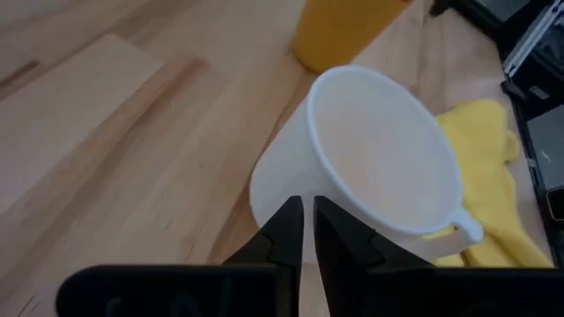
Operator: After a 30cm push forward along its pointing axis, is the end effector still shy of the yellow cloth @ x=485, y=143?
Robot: no
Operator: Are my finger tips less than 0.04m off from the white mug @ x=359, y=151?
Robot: no
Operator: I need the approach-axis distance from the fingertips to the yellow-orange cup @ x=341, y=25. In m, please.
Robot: Something like 0.163m.
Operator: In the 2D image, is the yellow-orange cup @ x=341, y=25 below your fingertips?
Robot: No.
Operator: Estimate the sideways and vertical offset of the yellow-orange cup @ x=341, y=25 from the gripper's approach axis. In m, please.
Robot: It's 0.037m to the right and 0.081m up in the gripper's frame.
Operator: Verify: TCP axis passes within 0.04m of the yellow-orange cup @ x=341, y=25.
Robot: no
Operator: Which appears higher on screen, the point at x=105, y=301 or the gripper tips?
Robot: In the photo, the gripper tips appear higher than the point at x=105, y=301.
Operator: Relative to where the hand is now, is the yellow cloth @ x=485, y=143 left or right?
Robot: Looks like right.
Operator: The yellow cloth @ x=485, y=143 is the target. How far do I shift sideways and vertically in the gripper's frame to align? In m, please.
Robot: In the gripper's own frame, pointing the fingers straight at the yellow cloth @ x=485, y=143 calls for a shift of 0.194m to the right and 0.027m down.
